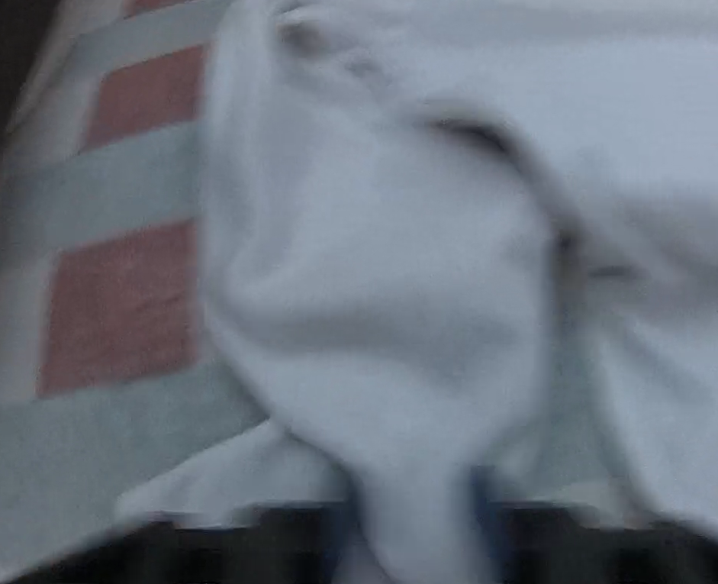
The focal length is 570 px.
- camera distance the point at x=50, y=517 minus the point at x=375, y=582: 0.9 in
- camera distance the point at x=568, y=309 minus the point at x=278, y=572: 4.2 in
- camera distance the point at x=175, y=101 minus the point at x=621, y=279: 3.5 in
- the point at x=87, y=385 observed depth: 7.6 in
